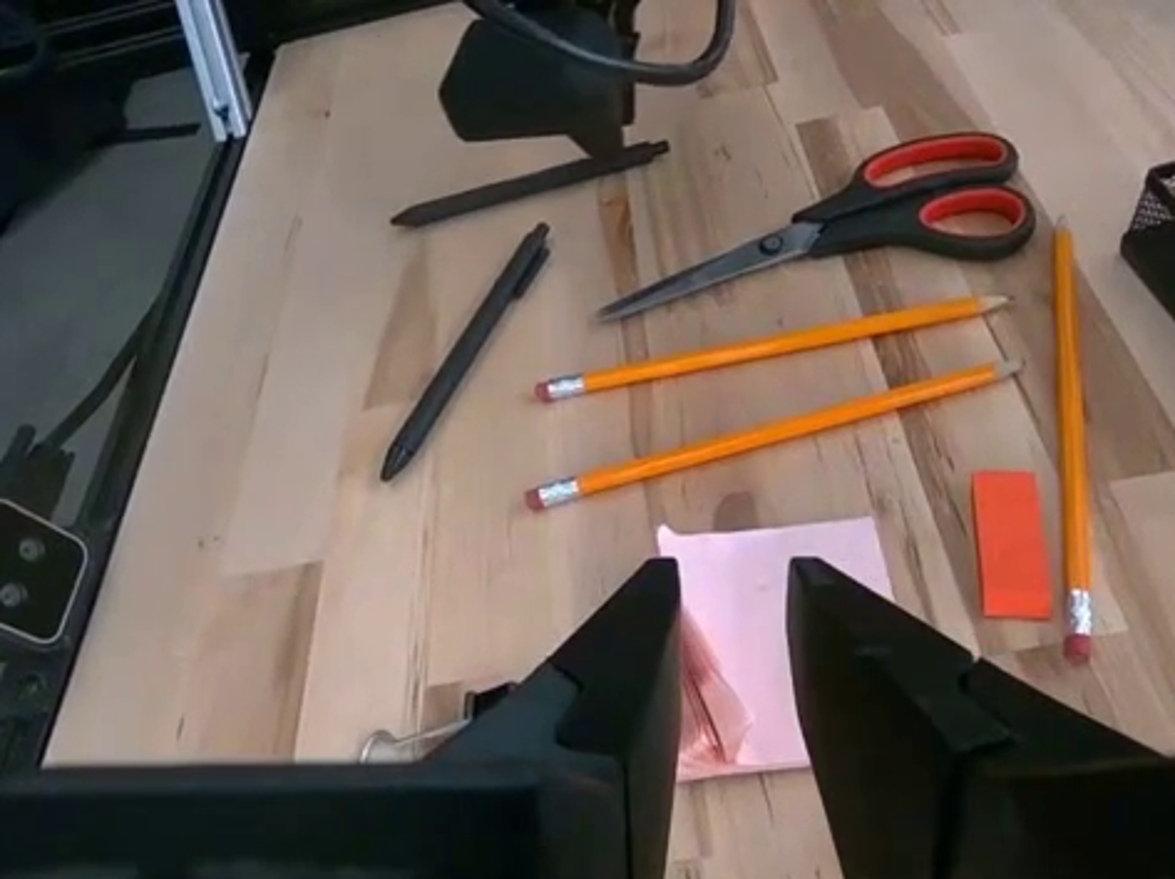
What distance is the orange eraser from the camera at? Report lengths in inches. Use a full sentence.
From where the picture was taken, the orange eraser is about 10.2 inches away.
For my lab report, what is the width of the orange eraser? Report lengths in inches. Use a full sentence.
The span of the orange eraser from edge to edge is 0.8 inches.
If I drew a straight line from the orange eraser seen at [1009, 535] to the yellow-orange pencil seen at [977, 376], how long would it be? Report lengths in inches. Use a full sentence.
The yellow-orange pencil seen at [977, 376] lies at a distance from the orange eraser seen at [1009, 535] of about 2.6 inches.
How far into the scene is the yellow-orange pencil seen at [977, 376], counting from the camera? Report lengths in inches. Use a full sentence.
The picture puts the yellow-orange pencil seen at [977, 376] at a depth of 11.6 inches.
